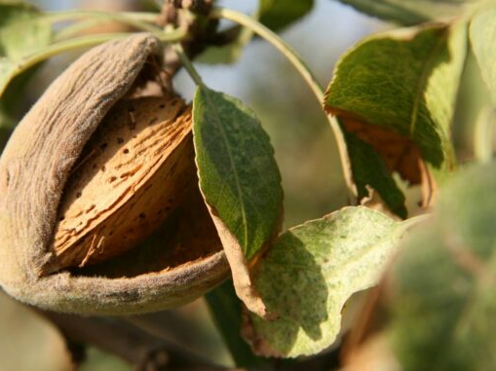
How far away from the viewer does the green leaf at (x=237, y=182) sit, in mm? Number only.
192
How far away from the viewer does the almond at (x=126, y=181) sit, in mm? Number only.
194
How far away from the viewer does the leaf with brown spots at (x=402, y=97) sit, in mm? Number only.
205
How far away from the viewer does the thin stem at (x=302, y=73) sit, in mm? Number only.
207
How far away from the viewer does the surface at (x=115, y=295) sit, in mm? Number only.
189
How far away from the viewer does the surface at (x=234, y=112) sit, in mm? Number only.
198
